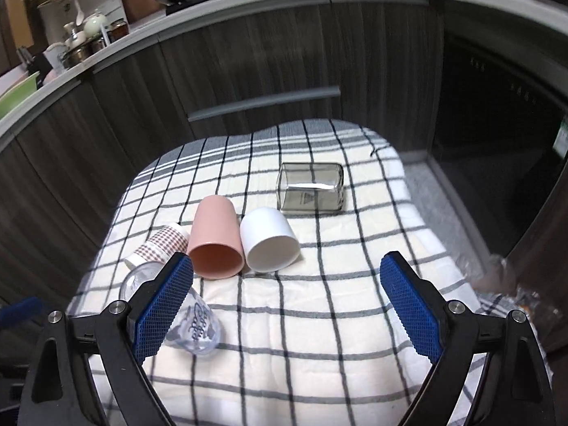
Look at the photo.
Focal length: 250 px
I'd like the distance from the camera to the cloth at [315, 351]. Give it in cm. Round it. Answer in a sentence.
The cloth at [315, 351] sits 23 cm from the camera.
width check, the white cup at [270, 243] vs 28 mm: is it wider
Yes
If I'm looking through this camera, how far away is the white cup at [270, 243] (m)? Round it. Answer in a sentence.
Along the camera's viewing axis, the white cup at [270, 243] is 0.28 m out.
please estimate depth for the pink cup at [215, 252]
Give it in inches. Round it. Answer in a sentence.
The camera is separated from the pink cup at [215, 252] by 13 in.
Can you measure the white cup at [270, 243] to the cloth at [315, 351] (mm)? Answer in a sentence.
The segment joining the white cup at [270, 243] and the cloth at [315, 351] has a length of 135 mm.
